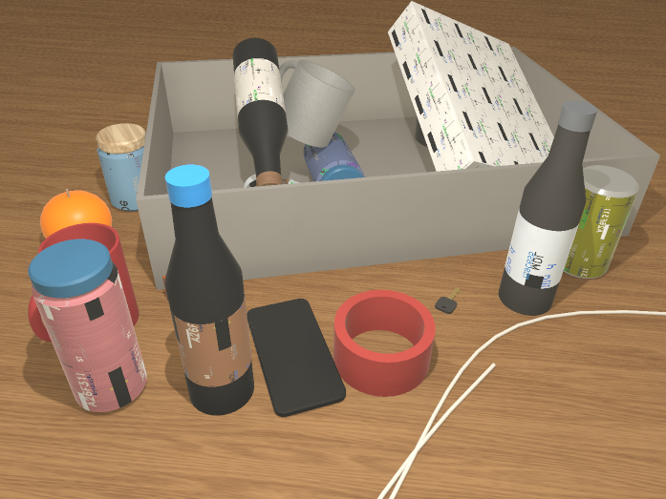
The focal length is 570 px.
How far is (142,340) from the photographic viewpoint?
588 mm

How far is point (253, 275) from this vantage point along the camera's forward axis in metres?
0.662

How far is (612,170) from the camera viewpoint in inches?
24.94

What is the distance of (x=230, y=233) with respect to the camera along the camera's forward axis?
620mm

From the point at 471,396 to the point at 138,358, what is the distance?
0.308m

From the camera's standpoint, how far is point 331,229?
2.109 feet

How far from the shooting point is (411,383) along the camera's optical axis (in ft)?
1.745

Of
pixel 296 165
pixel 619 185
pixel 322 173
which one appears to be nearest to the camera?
pixel 619 185

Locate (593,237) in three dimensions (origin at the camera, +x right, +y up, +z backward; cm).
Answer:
(29.3, 1.4, -63.1)

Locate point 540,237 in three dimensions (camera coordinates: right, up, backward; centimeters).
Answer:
(20.6, 1.2, -55.9)

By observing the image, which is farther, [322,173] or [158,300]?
[322,173]

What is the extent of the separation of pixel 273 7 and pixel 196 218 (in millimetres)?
1348

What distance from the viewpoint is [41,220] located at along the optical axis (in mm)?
664

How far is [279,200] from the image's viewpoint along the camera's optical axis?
607 mm

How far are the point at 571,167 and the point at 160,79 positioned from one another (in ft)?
1.960

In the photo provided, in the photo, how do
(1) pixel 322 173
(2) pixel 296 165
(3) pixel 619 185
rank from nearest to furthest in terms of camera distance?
(3) pixel 619 185 → (1) pixel 322 173 → (2) pixel 296 165

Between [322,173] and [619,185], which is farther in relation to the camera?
[322,173]

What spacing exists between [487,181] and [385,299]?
0.191 m

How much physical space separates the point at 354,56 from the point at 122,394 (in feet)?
2.135

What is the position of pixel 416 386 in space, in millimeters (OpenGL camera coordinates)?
(79, -131, -542)

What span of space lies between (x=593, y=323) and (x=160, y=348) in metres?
0.459

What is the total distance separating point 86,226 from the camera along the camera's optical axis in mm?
576
